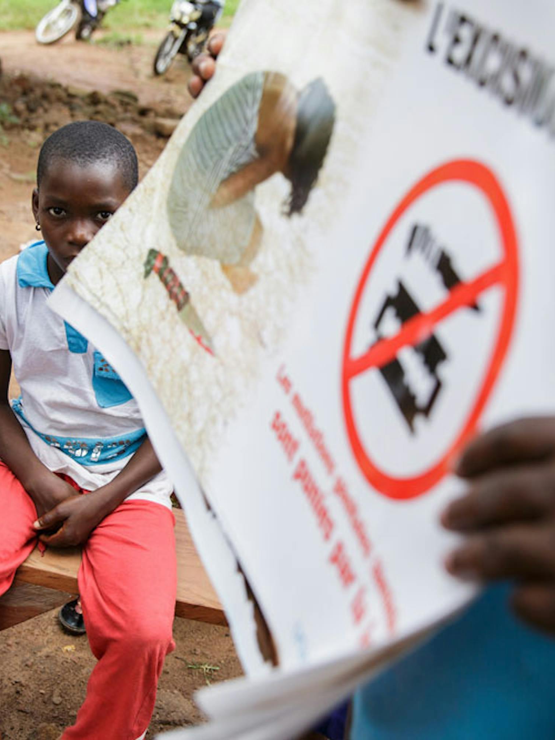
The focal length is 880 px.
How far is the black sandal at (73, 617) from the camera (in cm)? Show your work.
Edge pixels: (75, 598), (75, 636)
Real size ≈ 12.3 cm
Size in the image = 636 - 598 = 38 px
Distance from the camera = focal length × real size / size in the image = 880 × 12.3 / 38 = 284.8 cm
